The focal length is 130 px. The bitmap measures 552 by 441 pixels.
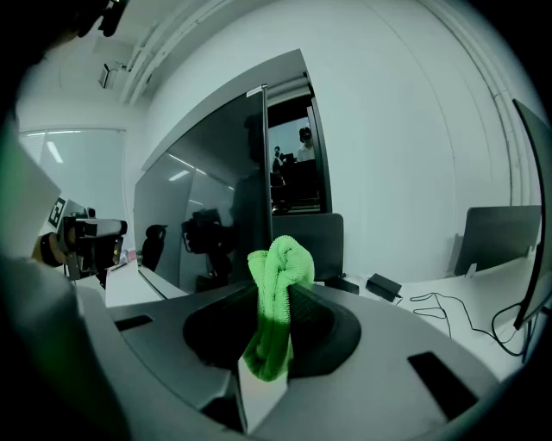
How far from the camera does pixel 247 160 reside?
12.8cm

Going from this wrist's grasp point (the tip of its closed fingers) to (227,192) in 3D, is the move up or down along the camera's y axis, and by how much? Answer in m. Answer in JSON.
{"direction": "up", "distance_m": 0.081}

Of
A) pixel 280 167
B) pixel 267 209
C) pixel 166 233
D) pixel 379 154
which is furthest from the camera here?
pixel 280 167

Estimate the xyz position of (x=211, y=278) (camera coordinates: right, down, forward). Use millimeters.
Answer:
(-85, 81, 155)

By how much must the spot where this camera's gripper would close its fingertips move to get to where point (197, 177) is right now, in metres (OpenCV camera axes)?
(-0.105, -0.110, 0.058)

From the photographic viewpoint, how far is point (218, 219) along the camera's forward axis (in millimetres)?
145

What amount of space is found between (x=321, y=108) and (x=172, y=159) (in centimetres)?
50.1

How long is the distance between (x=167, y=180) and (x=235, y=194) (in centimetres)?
19.3

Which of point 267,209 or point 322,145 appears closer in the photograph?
point 267,209

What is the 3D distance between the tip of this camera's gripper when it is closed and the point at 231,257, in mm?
54

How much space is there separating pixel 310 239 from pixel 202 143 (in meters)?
0.384

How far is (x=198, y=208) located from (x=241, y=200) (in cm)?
7.5

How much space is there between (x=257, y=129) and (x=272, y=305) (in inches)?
6.46

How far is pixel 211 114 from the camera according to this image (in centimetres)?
15.8

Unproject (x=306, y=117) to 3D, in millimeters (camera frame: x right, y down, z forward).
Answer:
(183, -604, 661)

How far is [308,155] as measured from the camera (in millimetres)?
714

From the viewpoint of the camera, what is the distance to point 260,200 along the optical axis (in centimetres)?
12.2

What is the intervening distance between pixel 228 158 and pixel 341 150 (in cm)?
41.3

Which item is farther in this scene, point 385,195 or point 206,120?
point 385,195

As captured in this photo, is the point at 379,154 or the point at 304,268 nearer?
the point at 304,268

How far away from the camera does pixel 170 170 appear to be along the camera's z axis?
0.678 feet

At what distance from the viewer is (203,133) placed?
163 millimetres

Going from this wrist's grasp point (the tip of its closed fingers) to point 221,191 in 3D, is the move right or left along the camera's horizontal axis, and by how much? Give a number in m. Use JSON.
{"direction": "left", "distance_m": 0.056}

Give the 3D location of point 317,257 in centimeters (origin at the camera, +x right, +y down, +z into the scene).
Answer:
(14.1, 13.2, 42.0)

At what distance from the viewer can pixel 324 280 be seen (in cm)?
41.5

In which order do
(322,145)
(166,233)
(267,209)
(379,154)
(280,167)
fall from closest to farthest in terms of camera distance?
(267,209)
(166,233)
(379,154)
(322,145)
(280,167)

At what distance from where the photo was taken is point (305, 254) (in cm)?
9.2
